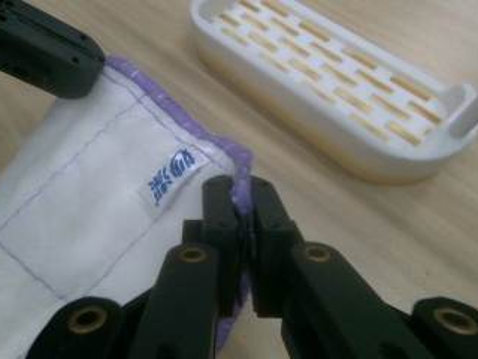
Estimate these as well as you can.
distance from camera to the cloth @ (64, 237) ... 4.9 inches
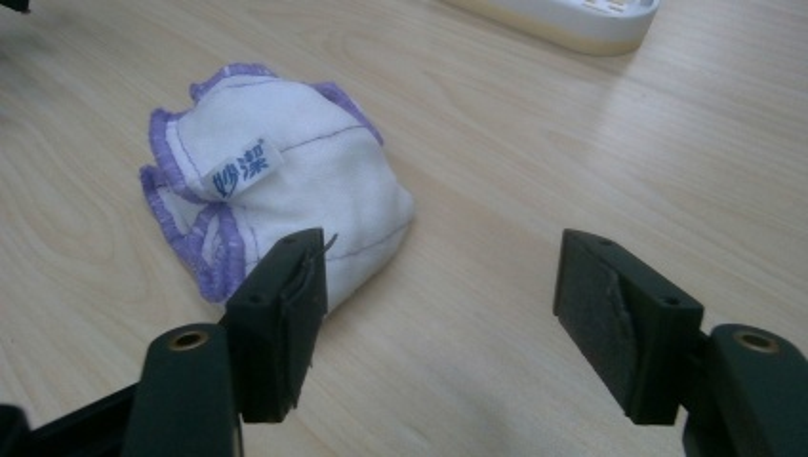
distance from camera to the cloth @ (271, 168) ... 5.5 inches
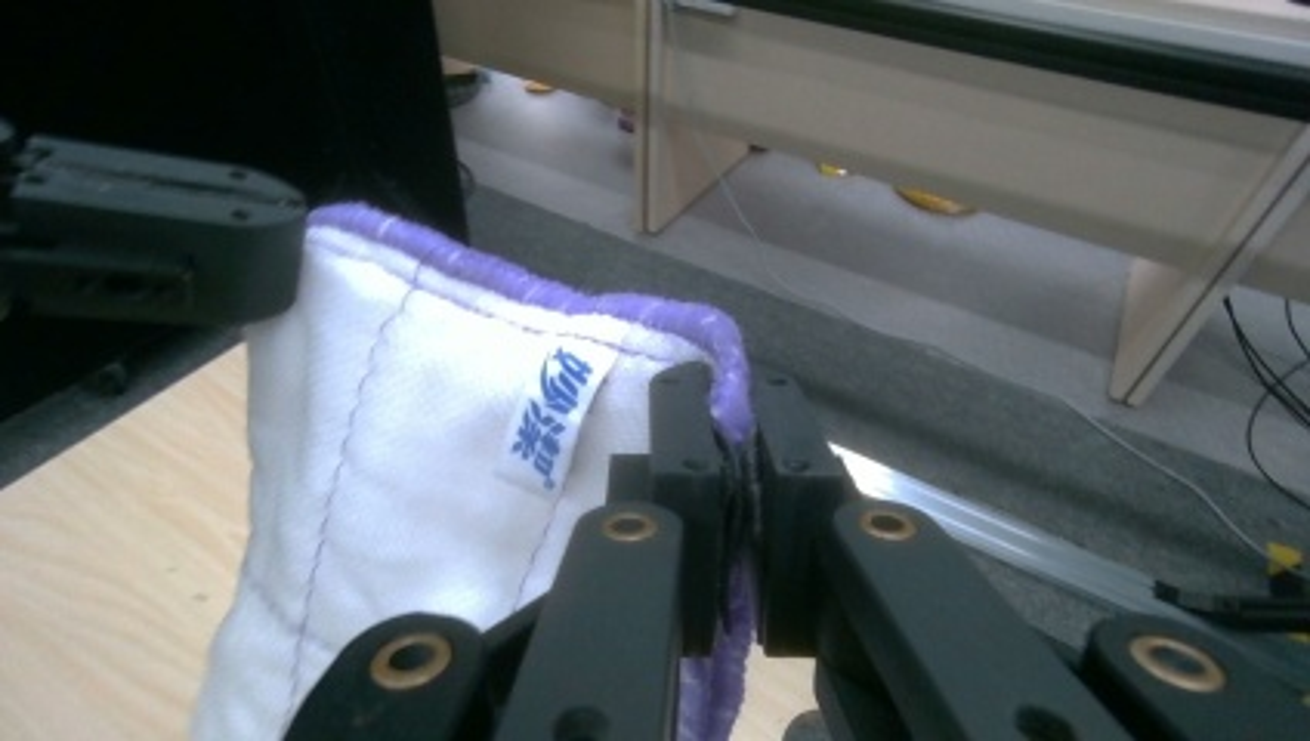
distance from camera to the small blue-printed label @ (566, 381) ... 4.0 inches
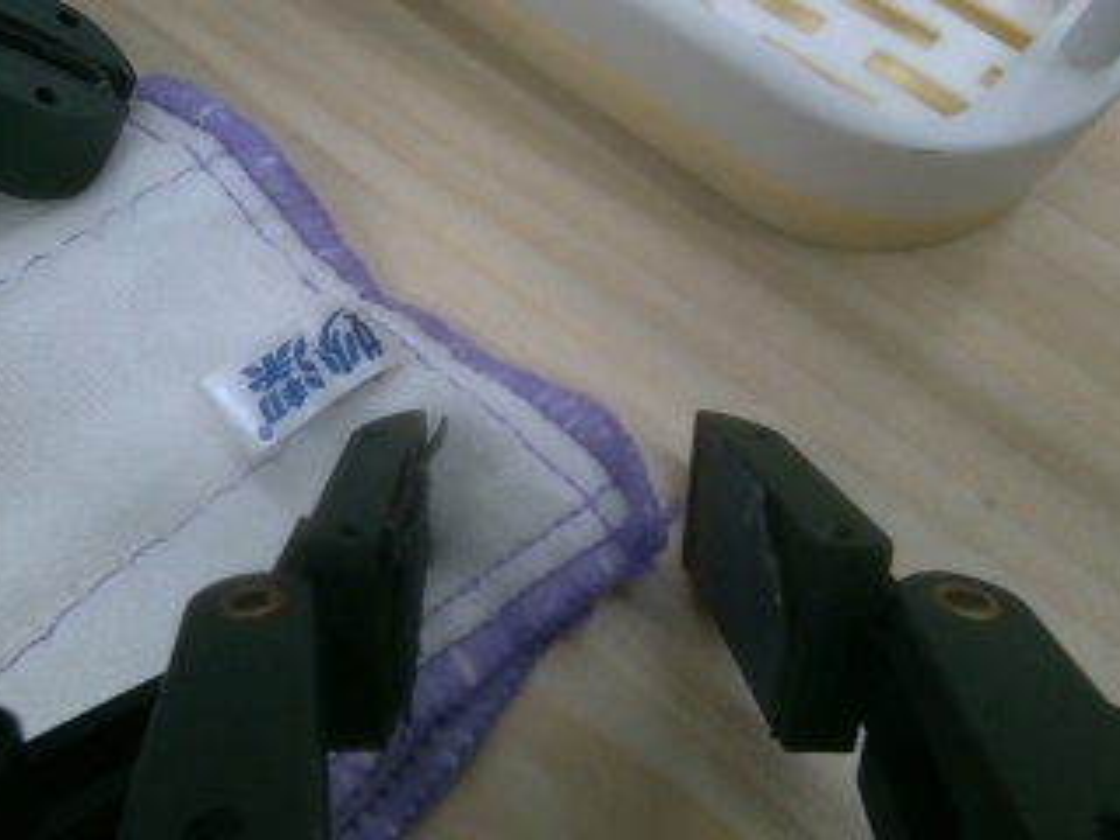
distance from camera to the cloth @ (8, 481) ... 4.3 inches
